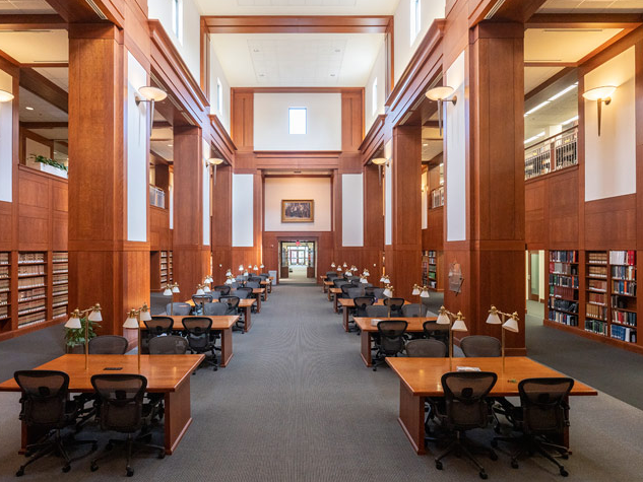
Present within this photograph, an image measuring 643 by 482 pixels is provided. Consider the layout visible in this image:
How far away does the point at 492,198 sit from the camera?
7272mm

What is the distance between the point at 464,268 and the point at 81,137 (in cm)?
732

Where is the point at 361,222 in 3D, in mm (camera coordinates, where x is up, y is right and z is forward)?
(948, 2023, 21058)

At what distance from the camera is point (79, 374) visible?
167 inches

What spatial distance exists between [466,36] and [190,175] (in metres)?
8.90

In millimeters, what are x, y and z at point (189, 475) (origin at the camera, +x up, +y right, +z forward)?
(-2254, -1274, 3672)

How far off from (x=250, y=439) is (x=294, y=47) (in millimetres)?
15630

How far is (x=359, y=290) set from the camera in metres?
12.0

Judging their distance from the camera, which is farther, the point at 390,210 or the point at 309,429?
the point at 390,210

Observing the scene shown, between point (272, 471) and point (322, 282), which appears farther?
point (322, 282)

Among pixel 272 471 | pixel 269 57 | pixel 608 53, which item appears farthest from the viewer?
pixel 269 57

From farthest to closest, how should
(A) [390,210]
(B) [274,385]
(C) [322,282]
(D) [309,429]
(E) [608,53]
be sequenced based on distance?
1. (C) [322,282]
2. (A) [390,210]
3. (E) [608,53]
4. (B) [274,385]
5. (D) [309,429]

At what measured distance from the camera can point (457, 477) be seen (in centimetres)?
383

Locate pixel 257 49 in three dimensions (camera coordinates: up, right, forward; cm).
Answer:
(790, -268, 1636)

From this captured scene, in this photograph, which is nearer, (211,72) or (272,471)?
(272,471)

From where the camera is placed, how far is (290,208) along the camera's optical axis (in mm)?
23850

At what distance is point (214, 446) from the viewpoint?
424 centimetres

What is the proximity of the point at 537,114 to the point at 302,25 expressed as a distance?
343 inches

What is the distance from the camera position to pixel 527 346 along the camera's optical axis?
890 cm

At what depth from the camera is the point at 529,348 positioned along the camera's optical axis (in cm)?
874

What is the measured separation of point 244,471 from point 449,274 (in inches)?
236

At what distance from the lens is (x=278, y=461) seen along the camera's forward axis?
400cm

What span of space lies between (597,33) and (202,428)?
36.1 feet
